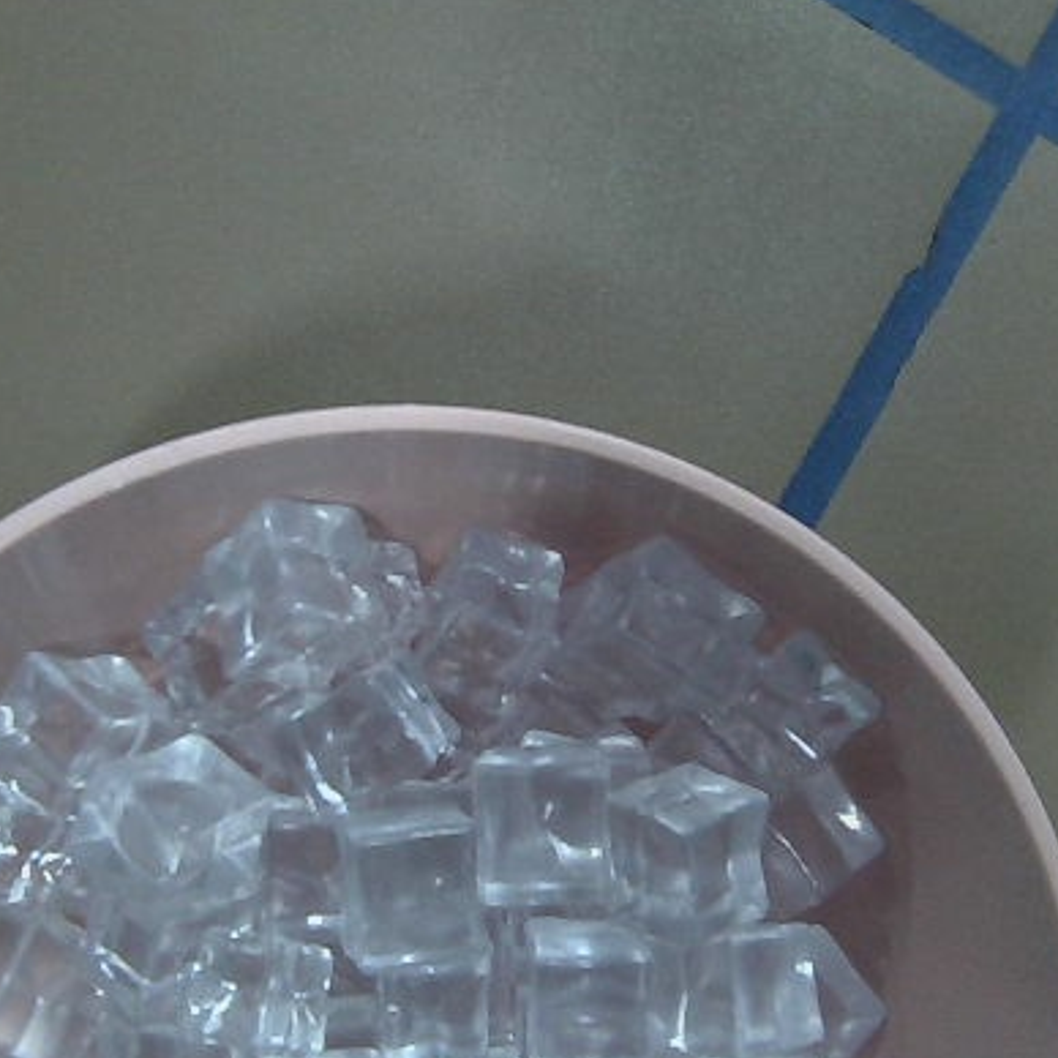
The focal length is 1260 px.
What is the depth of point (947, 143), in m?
0.28
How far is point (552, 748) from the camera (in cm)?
21.4
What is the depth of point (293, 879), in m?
0.22
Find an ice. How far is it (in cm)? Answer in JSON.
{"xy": [691, 827], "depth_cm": 20.6}
